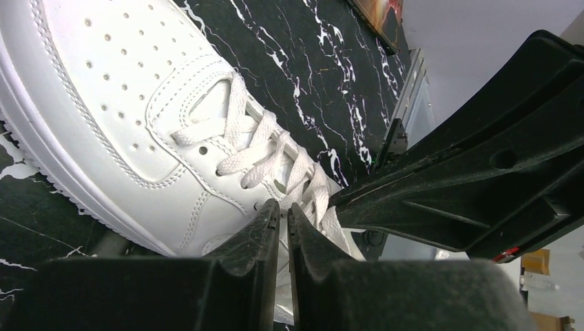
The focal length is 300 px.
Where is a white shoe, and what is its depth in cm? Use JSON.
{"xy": [142, 127], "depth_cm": 12.8}
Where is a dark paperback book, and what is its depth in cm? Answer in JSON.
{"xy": [380, 20], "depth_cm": 43.9}
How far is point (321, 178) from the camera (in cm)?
15.8
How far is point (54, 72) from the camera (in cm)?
11.4
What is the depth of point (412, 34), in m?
0.583
